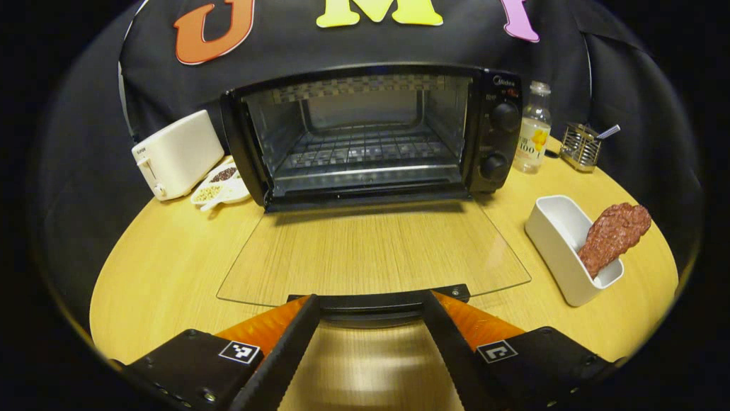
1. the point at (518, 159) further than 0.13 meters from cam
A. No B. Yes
B
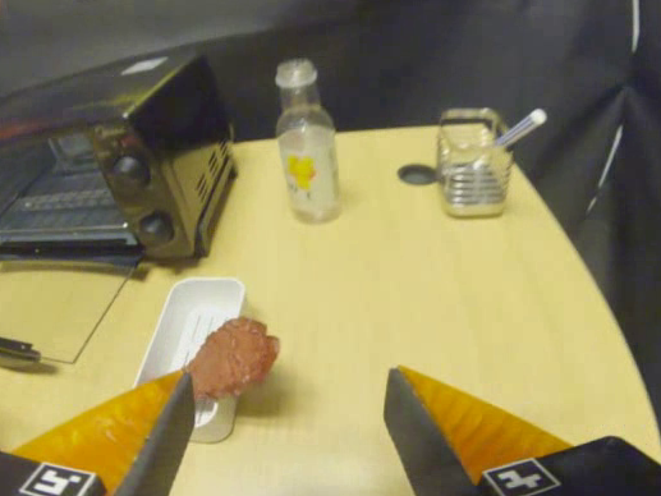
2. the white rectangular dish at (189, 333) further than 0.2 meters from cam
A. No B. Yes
B
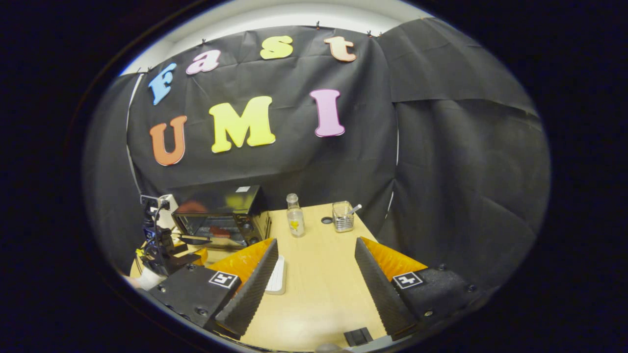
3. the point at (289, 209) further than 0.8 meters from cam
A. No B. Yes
A
